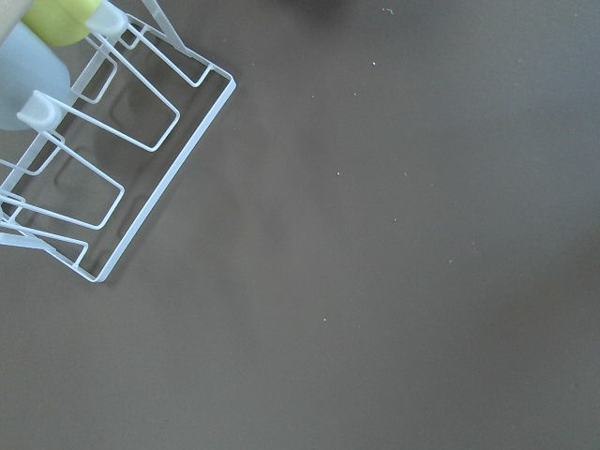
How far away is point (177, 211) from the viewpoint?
40.3cm

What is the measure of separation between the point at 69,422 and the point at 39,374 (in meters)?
0.05

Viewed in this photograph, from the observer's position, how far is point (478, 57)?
403 mm

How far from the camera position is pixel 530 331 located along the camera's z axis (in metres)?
0.37

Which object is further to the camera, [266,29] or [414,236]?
[266,29]

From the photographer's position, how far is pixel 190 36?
0.42 metres

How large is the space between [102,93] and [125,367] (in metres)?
0.26

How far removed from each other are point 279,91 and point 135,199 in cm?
16.8

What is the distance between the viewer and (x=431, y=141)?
39.6cm

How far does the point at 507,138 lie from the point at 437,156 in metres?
0.07

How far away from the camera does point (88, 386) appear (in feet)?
1.27

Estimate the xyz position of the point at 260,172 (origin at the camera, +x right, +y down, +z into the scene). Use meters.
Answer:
(-0.037, -0.050, 0.402)

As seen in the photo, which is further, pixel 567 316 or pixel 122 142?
pixel 122 142

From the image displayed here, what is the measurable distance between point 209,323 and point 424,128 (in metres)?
0.26

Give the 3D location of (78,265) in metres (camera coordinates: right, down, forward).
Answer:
(-0.204, 0.035, 0.400)

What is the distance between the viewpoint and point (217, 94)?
413 millimetres

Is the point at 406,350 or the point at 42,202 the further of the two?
the point at 42,202

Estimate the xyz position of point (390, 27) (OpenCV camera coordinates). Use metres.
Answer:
(0.085, -0.189, 0.412)

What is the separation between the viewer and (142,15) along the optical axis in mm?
427

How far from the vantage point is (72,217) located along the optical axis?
0.41 metres

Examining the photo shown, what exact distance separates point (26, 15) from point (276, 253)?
0.26 m
